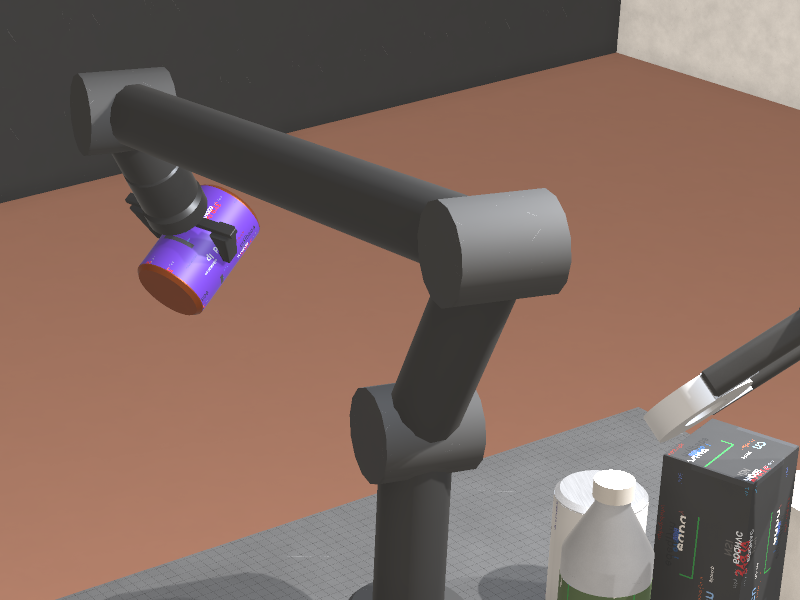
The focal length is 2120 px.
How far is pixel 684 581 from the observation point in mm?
1545

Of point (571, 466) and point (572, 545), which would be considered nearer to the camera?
point (572, 545)

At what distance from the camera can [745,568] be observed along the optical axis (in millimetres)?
1517

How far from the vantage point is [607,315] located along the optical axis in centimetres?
446.0

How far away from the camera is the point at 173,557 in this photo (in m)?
3.457

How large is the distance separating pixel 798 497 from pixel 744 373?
1.346ft

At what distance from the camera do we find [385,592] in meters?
1.602

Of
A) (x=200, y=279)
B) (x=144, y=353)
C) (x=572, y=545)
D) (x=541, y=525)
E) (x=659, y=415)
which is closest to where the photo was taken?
(x=659, y=415)

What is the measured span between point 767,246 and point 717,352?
64.1 cm

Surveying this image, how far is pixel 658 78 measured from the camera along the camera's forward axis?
6066mm

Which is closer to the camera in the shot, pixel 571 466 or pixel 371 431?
pixel 371 431

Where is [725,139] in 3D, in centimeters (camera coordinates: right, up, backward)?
(85.7, 42.3, -558.1)

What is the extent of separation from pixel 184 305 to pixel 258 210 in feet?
9.618

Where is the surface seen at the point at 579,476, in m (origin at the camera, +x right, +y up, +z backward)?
(0.142, -0.140, -1.678)

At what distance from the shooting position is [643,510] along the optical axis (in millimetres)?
1644

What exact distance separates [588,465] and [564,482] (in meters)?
0.273

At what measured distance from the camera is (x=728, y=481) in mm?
1497
